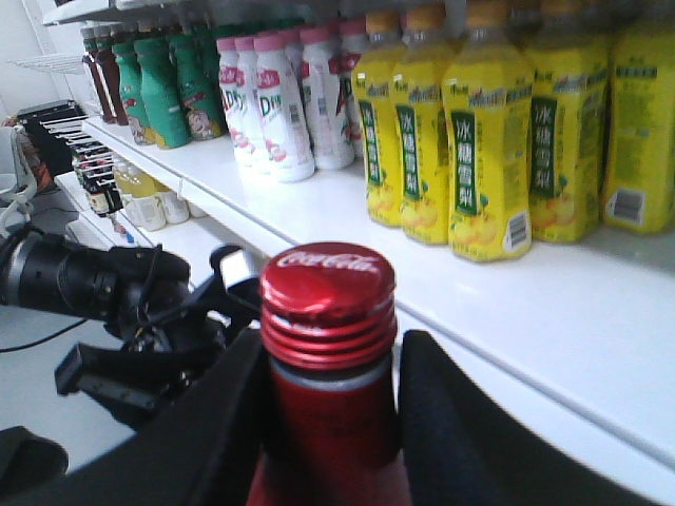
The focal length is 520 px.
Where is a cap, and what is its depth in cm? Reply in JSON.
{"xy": [329, 316], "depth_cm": 9.1}
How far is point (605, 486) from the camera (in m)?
0.06
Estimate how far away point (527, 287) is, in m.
0.41
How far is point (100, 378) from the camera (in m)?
0.28
